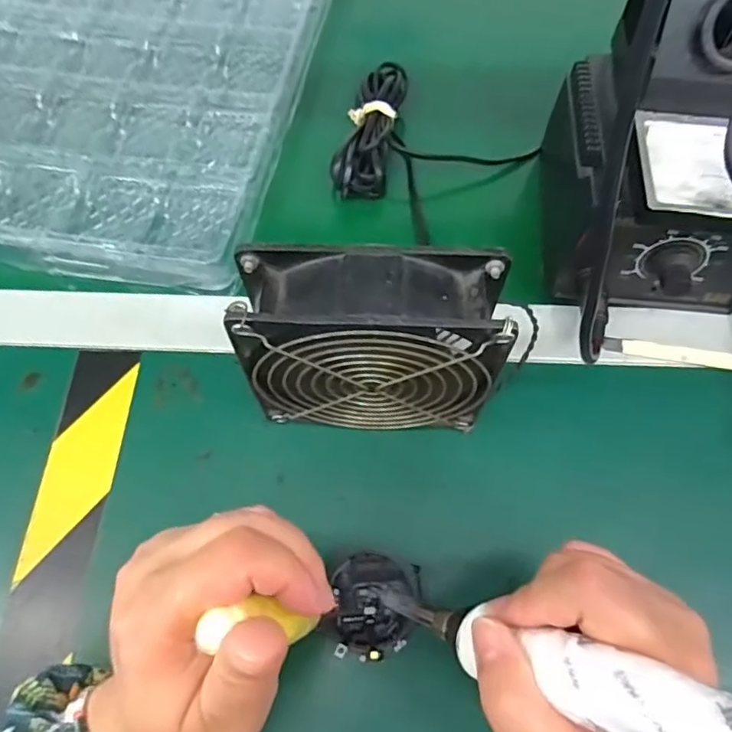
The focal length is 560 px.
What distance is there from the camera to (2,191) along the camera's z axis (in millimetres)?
407

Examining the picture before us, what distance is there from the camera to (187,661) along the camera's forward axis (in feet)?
0.56

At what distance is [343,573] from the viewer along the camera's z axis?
0.956 ft

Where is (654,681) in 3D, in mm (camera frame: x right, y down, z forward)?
(80, 87, 156)

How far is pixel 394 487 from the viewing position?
0.35 meters

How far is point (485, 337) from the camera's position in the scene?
0.23 meters

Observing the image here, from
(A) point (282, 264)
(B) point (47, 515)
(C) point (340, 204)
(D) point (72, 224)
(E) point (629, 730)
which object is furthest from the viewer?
(C) point (340, 204)

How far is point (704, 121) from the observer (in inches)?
11.98

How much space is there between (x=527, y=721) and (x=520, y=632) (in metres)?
0.03

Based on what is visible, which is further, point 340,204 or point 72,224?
point 340,204

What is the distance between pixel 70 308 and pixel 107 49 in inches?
10.14

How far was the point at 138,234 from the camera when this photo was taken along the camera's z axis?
380 millimetres

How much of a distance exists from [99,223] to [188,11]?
23.6cm

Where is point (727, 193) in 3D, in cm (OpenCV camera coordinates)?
(17.8, -8.5, 27.7)

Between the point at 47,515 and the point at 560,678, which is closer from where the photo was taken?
the point at 560,678

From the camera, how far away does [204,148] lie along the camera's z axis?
0.41 m

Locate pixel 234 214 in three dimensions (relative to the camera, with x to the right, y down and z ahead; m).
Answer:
(-0.090, -0.104, 0.386)

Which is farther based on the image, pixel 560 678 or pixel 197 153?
pixel 197 153

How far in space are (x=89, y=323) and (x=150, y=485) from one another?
0.12 meters

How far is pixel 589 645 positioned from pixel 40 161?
462 millimetres

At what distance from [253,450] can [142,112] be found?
29.1 centimetres

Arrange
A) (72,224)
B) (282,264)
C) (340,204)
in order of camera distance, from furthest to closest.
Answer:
(340,204) → (72,224) → (282,264)

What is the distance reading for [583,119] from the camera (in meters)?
0.34
